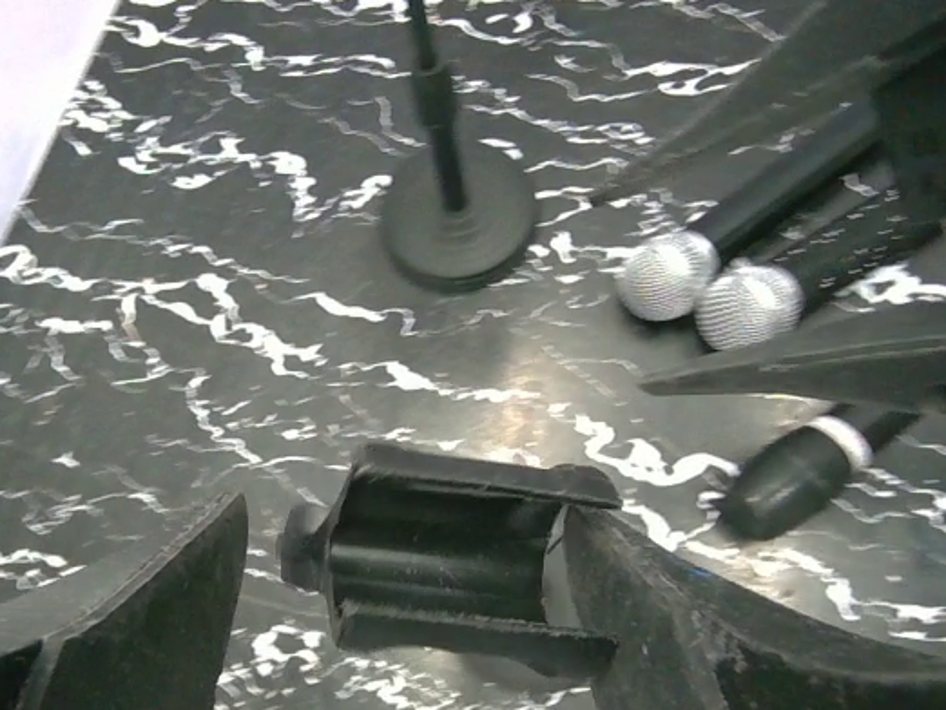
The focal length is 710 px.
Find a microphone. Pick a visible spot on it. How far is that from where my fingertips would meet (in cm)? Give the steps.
Where the fingertips would meet: pixel (403, 514), depth ≈ 14.9 cm
Microphone: pixel (794, 477), depth ≈ 37.4 cm
Ahead = object depth - fingertip depth = 37.4 - 14.9 = 22.5 cm
Right of the fingertips ≈ 20.5 cm
Down from the fingertips ≈ 0.8 cm
Straight-line distance = sqrt(ahead^2 + right^2 + down^2) = sqrt(22.5^2 + 20.5^2 + 0.8^2) = 30.4 cm
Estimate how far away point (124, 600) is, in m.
0.090
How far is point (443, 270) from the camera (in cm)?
46.7
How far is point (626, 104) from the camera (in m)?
0.493
